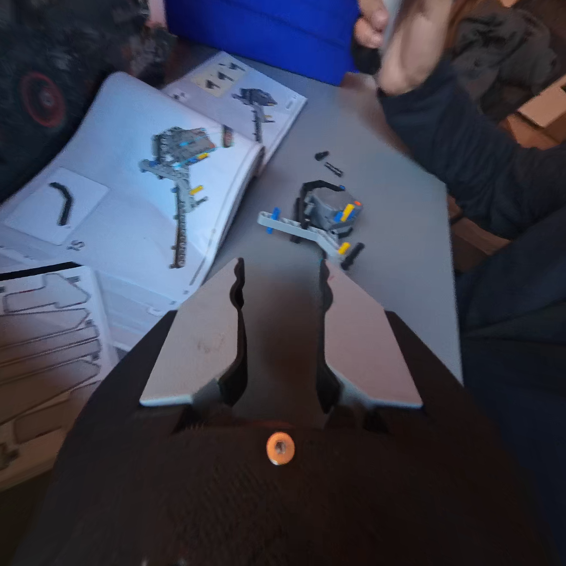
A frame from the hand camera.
The camera is separated from the partly built lego model seen at <318, 216> by 21.1 centimeters.
The camera is separated from the open instruction booklet seen at <147, 171> by 17.7 centimeters.
Of the two, the blue bin seen at <263, 34> and the grey table seen at <398, 245>, the one nearest the camera is the grey table.
